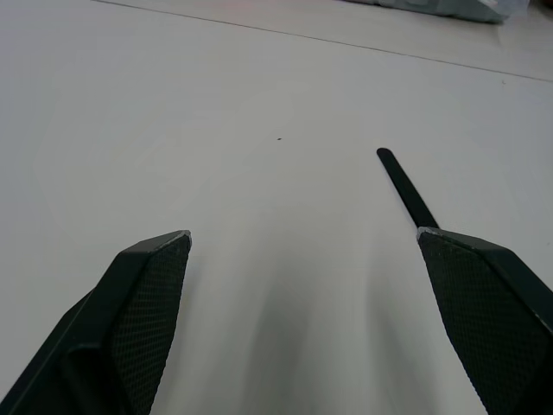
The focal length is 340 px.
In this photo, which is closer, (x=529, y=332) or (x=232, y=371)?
(x=529, y=332)

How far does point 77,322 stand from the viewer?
0.058 m

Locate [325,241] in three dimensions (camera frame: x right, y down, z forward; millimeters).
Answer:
(22, 16, 159)

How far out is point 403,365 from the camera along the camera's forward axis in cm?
12.1

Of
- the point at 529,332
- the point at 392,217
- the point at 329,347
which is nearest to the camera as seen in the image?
the point at 529,332

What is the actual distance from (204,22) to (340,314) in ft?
0.921

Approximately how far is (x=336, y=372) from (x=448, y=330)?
0.049 m

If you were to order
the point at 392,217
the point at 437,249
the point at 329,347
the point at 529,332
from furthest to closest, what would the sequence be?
the point at 392,217 > the point at 329,347 > the point at 437,249 > the point at 529,332

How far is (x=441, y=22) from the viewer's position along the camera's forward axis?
367 mm

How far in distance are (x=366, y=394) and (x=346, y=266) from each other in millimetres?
51

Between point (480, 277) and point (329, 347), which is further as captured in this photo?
point (329, 347)

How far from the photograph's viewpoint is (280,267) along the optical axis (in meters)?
0.148

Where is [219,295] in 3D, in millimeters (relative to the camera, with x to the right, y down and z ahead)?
(-23, 36, 137)

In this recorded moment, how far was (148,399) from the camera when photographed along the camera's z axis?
70mm

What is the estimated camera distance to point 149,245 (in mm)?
83

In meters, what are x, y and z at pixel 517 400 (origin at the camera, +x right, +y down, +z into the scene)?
(0.044, 0.036, 0.062)

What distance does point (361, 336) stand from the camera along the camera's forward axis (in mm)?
129

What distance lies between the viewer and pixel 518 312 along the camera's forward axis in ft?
0.200

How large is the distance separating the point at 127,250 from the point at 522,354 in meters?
0.081

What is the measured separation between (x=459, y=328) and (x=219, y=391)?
0.254 ft

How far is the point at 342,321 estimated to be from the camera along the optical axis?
0.134 metres

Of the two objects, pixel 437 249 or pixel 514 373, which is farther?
pixel 437 249
